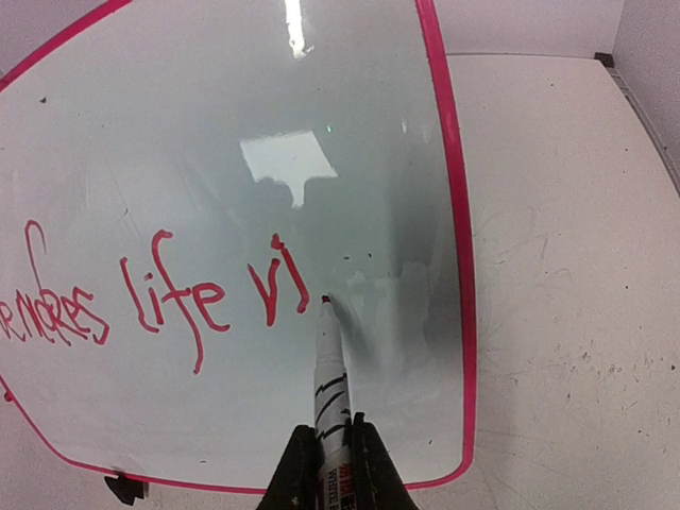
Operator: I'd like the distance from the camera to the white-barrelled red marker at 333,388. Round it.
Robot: 4 inches
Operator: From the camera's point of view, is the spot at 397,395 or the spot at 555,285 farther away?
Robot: the spot at 555,285
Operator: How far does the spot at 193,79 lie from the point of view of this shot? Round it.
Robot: 4 inches
